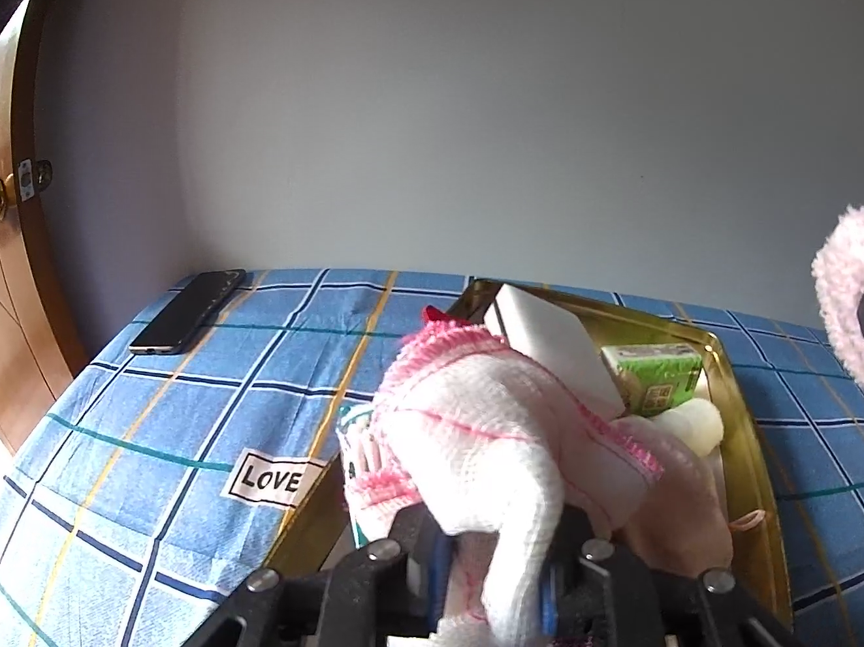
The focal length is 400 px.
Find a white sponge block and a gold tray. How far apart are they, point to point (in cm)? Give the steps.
White sponge block: pixel (548, 339), depth ≈ 20.3 cm
Gold tray: pixel (751, 450), depth ≈ 17.7 cm
Difference in the image plane ≈ 12.4 cm
Depth difference = 20.3 − 17.7 = 2.6 cm
Total distance = √(difference in the image plane² + depth difference²) = √(12.4² + 2.6²) = 12.7 cm
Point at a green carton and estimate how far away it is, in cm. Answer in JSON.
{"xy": [659, 378], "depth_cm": 22.4}
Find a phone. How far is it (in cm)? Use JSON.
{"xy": [189, 313], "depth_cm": 30.9}
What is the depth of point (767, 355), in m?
0.354
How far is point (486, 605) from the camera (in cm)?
7.8
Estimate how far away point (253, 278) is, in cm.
38.5
